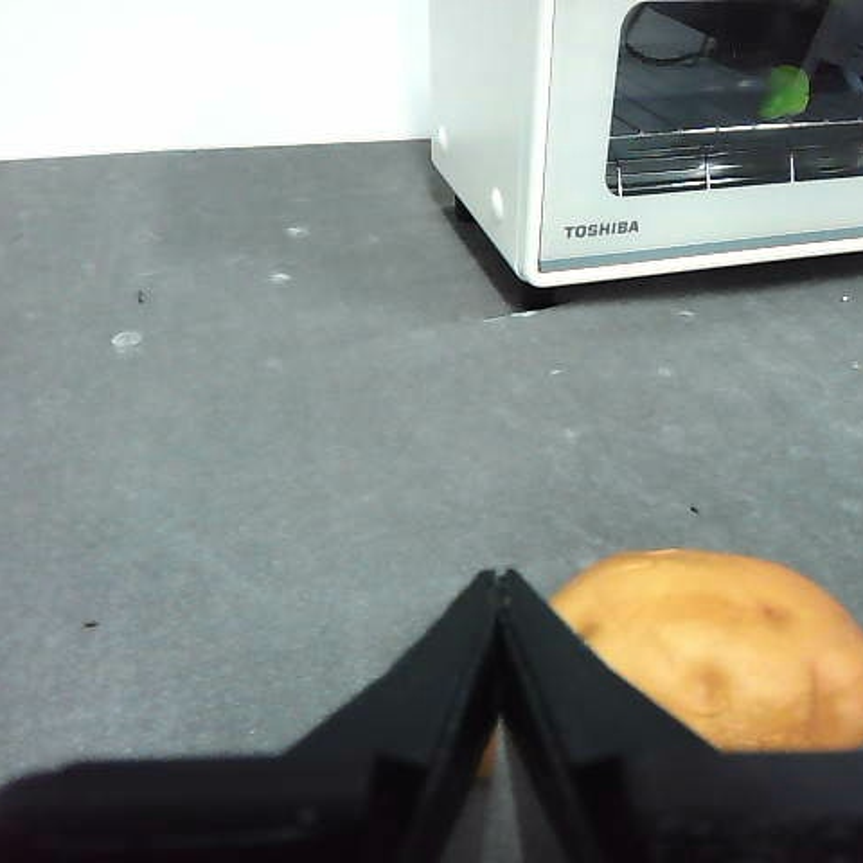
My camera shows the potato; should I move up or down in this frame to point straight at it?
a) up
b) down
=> b)
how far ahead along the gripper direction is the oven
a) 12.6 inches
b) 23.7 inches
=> a)
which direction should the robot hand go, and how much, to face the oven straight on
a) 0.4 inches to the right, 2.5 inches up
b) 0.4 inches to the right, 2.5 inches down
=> a)
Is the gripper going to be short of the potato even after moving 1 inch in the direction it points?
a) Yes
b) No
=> a)
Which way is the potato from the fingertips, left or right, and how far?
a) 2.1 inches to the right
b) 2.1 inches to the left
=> a)
